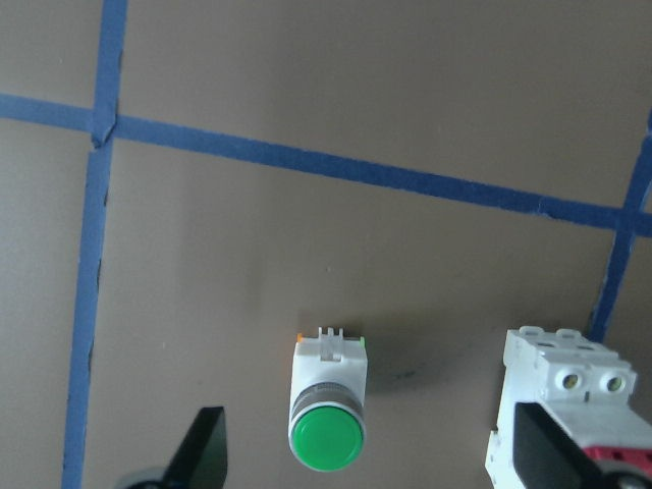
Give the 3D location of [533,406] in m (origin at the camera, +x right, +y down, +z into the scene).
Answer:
(0.059, 0.049, 0.138)

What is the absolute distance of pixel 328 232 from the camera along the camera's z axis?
21.2cm

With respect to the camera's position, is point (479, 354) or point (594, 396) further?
point (479, 354)

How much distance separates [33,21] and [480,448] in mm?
280

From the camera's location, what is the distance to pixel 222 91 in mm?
200

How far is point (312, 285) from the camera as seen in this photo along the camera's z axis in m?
0.216

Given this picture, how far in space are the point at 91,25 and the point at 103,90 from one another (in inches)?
1.02

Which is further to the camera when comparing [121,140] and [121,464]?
[121,464]

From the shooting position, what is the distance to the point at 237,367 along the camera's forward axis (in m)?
0.223

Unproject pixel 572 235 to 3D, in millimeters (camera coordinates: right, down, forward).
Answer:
(109, -3, 214)

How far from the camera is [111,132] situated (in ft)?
0.665

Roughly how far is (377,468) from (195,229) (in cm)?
14.6

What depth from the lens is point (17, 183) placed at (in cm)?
20.6

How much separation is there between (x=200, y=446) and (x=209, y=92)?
14.2 centimetres

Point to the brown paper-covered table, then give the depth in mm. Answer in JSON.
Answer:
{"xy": [306, 80], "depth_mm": 200}

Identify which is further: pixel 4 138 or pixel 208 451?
pixel 4 138

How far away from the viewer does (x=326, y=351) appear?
0.638 feet

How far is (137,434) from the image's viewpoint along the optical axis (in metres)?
0.228
